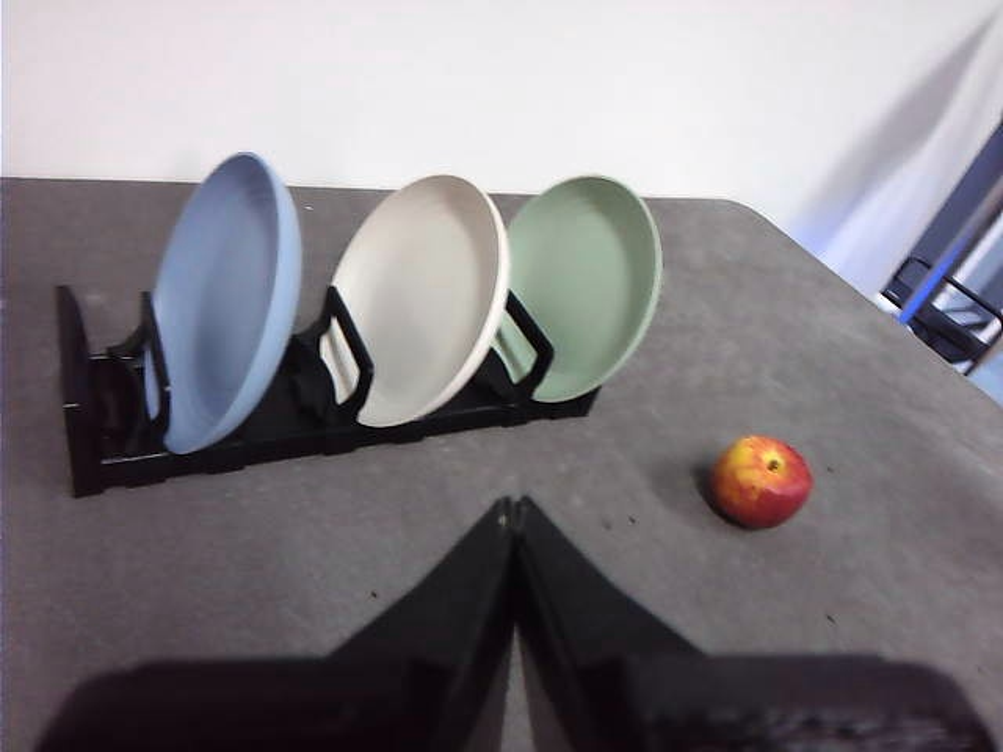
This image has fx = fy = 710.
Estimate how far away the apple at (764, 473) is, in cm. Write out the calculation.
True size: about 7.6 cm
Endpoints: (739, 524), (781, 441)
Size in the image = sqrt((781 - 739)^2 + (524 - 441)^2) = 93 px
Depth = focal length * true size / size in the image = 710 * 7.6 / 93 = 58.0 cm
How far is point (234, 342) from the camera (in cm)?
47.5
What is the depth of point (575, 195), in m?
0.632
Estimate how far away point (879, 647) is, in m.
0.543
